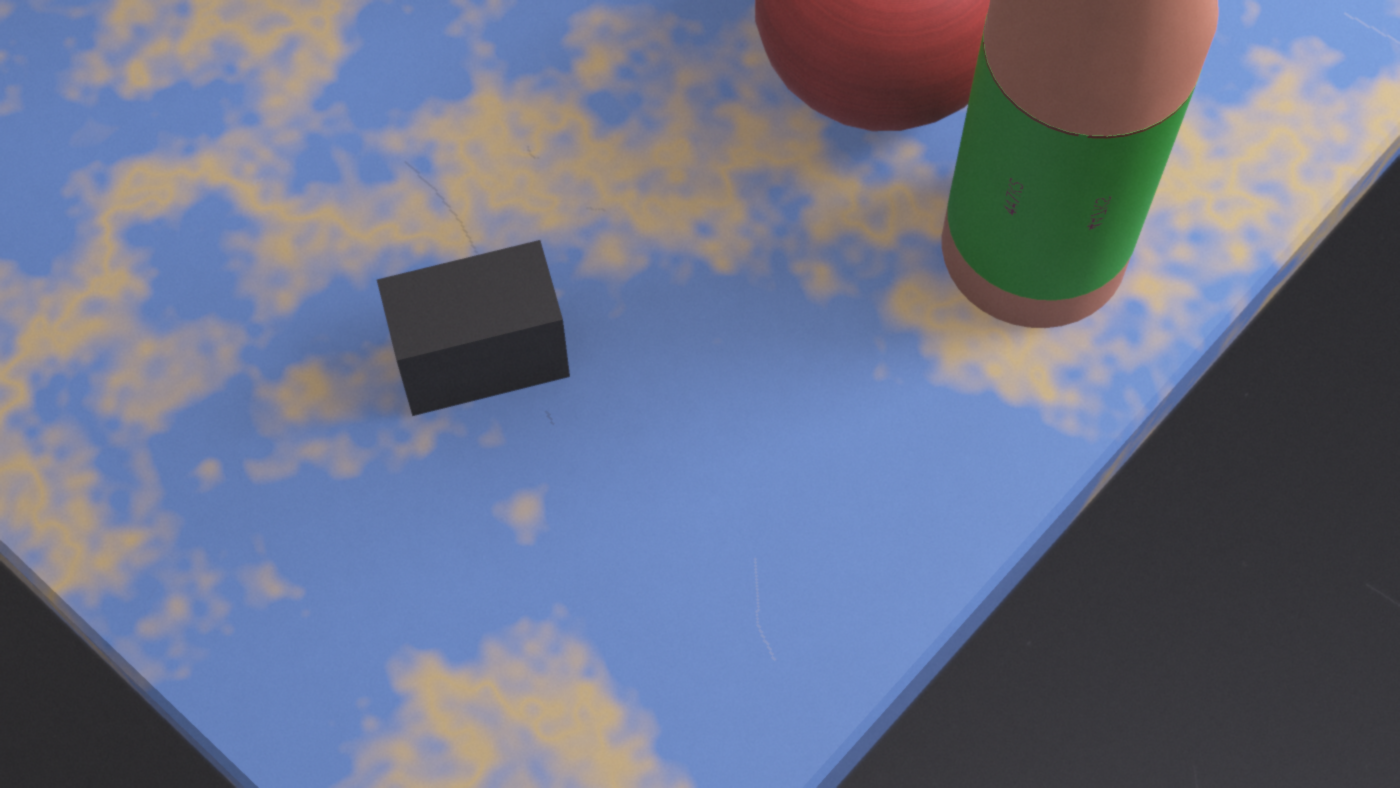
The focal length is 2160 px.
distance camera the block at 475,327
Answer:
It's about 50.1 cm away.
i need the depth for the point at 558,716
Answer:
Roughly 49.4 cm from the viewpoint.
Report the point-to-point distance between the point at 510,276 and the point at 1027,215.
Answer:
12.0 cm
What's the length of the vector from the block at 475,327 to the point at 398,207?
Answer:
Straight line: 6.4 cm.
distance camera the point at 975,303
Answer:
Looks like 53.8 cm.
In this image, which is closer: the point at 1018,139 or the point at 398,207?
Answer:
It looks like the point at 1018,139 is nearer.
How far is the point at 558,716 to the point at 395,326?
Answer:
The distance is about 9.7 cm.
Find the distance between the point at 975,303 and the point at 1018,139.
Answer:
roughly 7.7 cm
